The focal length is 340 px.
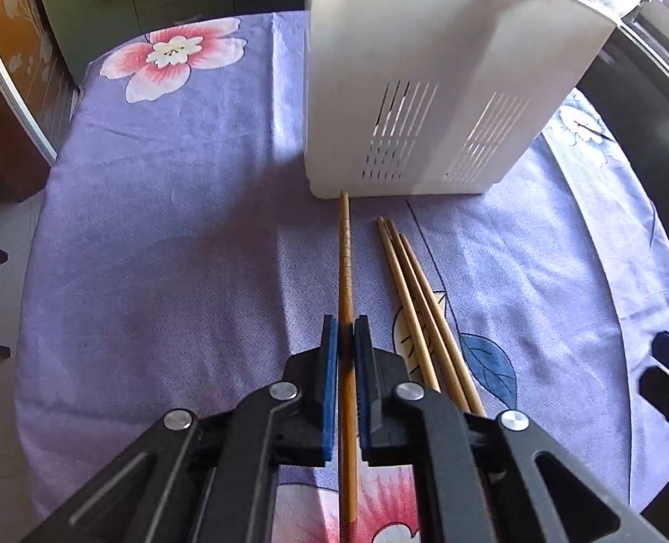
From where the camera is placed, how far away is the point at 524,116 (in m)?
0.142

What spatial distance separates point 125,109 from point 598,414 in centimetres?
44.6

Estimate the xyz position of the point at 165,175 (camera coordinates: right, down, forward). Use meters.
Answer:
(-0.117, -0.064, 0.204)

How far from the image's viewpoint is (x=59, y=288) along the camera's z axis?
16.6cm

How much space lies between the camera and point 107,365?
0.509 feet

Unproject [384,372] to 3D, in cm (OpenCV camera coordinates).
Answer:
(1.4, 3.0, 9.4)

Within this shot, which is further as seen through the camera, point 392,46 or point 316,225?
point 316,225

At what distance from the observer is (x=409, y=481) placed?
0.493ft

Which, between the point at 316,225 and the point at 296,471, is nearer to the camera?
the point at 296,471

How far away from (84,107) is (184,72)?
10.9 cm

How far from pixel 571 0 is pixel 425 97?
0.082 meters

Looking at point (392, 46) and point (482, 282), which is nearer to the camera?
point (392, 46)

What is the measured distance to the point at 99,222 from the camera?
186mm

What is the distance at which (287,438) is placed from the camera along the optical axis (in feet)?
0.234

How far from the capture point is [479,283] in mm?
196

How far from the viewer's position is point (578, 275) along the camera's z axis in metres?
0.205

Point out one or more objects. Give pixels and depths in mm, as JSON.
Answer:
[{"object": "lilac flowered cloth", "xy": [182, 213], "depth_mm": 194}, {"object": "white utensil holder", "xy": [434, 72], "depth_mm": 116}]

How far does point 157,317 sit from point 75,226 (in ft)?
0.332
